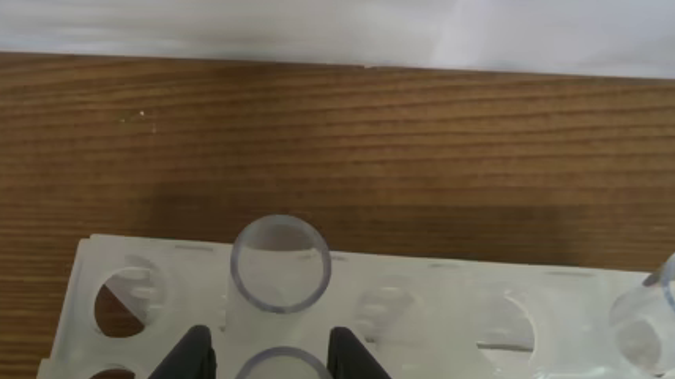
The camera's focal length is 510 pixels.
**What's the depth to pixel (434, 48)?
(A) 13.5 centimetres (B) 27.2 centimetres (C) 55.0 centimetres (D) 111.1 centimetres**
(B)

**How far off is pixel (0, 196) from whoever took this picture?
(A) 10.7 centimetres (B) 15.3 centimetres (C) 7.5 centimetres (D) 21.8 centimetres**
(D)

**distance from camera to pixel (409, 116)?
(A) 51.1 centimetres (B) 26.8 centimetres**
(B)

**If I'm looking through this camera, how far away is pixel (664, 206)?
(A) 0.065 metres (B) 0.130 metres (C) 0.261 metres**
(C)

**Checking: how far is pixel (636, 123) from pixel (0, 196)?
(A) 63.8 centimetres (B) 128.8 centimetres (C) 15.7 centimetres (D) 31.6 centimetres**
(D)

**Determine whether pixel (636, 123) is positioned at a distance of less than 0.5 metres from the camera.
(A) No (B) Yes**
(B)

